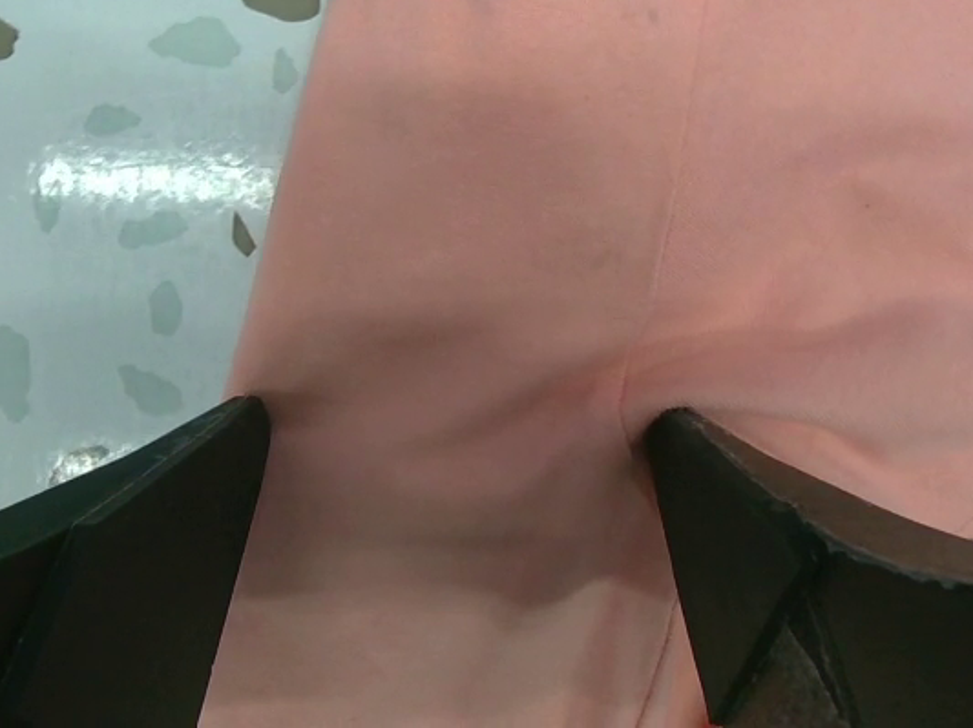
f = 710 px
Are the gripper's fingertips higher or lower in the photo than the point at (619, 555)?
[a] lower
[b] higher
[b] higher
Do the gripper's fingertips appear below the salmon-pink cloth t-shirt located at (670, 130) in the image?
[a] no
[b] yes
[b] yes
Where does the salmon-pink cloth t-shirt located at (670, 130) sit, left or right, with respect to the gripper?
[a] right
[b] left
[a] right
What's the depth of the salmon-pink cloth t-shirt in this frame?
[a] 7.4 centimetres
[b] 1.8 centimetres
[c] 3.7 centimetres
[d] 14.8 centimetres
[d] 14.8 centimetres
